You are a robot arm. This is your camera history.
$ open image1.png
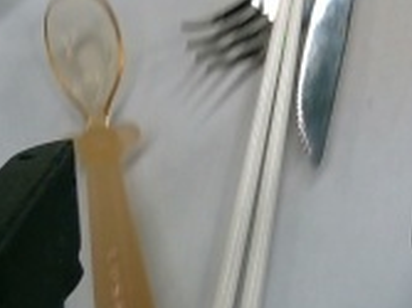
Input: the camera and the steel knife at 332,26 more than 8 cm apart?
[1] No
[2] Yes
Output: [2]
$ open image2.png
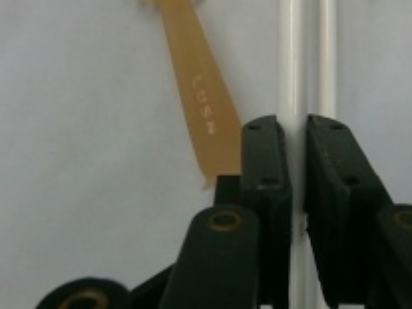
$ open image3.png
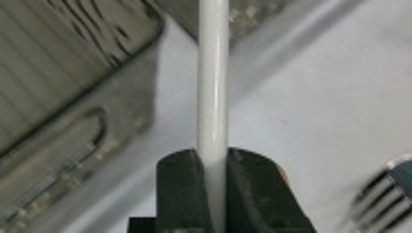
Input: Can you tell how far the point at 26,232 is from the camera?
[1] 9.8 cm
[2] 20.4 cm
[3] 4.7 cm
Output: [2]
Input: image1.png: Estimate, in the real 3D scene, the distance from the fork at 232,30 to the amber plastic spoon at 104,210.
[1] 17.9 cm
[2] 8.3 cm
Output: [2]
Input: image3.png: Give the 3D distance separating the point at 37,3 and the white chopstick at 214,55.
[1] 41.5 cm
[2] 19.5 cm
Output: [2]
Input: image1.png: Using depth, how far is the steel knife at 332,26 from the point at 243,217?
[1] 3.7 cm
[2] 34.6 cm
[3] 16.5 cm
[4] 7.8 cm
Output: [4]
